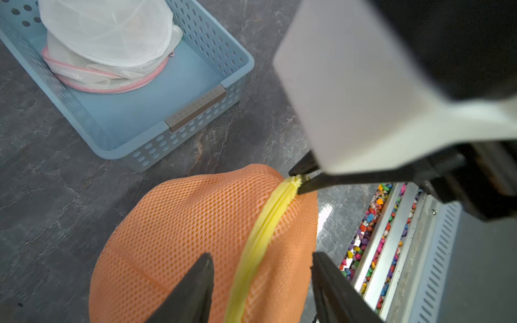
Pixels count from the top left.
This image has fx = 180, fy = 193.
What's the camera depth reading for the bag near (182, 229)?
Answer:
about 123 millimetres
If I drew a straight line from the bag near (182, 229) to the spot at (83, 105), how long would it be?
Answer:
about 270 millimetres
Give me the range from the camera to the spot at (60, 305).
Answer:
about 191 millimetres
How much larger is the depth of the spot at (151, 210) than that of the spot at (207, 237)?
Answer:
about 22 millimetres
